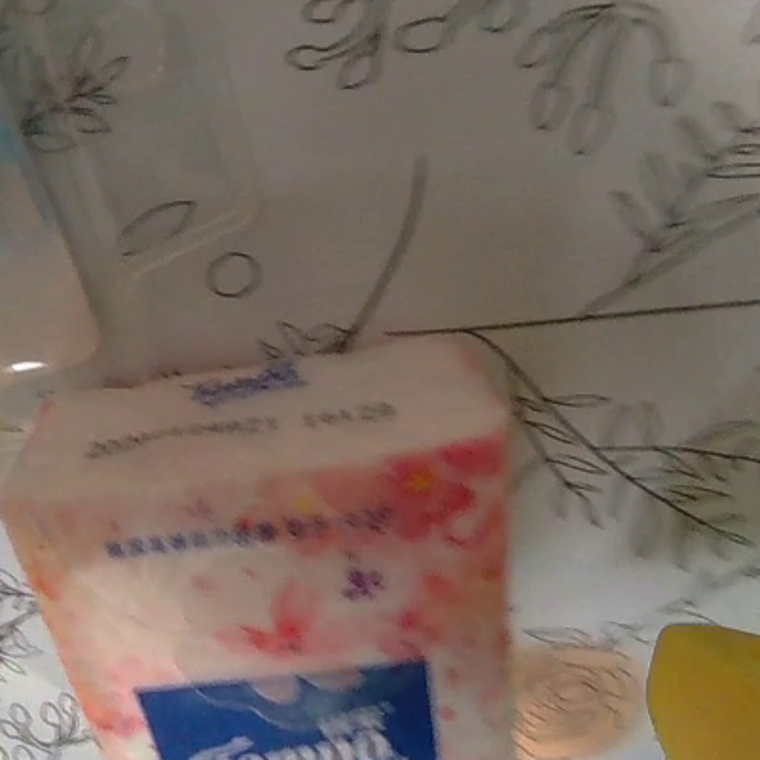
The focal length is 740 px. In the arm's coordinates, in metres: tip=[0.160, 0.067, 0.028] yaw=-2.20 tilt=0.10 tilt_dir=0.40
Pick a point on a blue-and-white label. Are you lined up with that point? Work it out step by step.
Blue-and-white label: at (311, 751)
Spot straight below the gripper: (282, 664)
Offset right in the picture ~ 0.004 m
Offset up in the picture ~ -0.003 m
Picture right, in the arm's axes = (cos(yaw), sin(yaw)) = (cos(-2.20), sin(-2.20)) = (-0.589, -0.808)
Picture up, in the arm's axes = (-sin(yaw), cos(yaw)) = (0.808, -0.589)
Move = offset right * picture right + offset up * picture up = 0.004 * (-0.589, -0.808) + (-0.003) * (0.808, -0.589) = (-0.005, -0.001) m
New position = tip + move = (0.160, 0.067) + (-0.005, -0.001) = (0.155, 0.066) m
Length of the move = sqrt((-0.005)**2 + (-0.001)**2) = 0.005 m
Lined up (within 0.02 m)? 0.005 < 0.02, so yes
